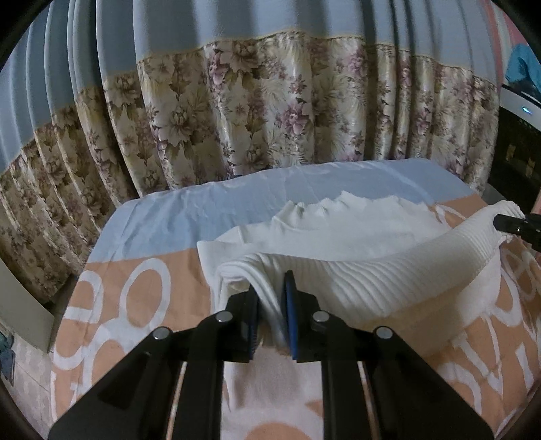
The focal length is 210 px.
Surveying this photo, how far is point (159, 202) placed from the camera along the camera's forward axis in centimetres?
45.8

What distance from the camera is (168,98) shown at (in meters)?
0.494

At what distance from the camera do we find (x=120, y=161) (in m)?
0.583

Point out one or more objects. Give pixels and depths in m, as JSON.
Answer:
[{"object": "garment", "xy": [338, 234], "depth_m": 0.331}, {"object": "bed cover", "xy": [142, 305], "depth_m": 0.252}]

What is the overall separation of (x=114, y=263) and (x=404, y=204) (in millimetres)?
595

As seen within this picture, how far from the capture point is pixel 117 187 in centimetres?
60.1

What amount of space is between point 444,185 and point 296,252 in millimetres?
483

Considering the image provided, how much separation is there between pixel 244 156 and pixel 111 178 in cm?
50.1

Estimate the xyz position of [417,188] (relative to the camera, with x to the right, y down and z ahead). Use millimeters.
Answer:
(360, -82, 414)

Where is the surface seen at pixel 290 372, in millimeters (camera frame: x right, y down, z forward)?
(21, 157, 176)

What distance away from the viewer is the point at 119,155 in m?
0.573

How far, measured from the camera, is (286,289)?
0.101 m

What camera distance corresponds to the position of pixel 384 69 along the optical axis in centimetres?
49.1

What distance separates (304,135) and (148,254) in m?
0.555

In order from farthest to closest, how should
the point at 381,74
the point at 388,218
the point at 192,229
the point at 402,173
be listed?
the point at 381,74
the point at 402,173
the point at 192,229
the point at 388,218

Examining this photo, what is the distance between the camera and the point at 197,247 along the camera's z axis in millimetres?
339

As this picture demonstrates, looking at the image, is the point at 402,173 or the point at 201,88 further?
the point at 201,88

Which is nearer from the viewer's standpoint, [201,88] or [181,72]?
[181,72]
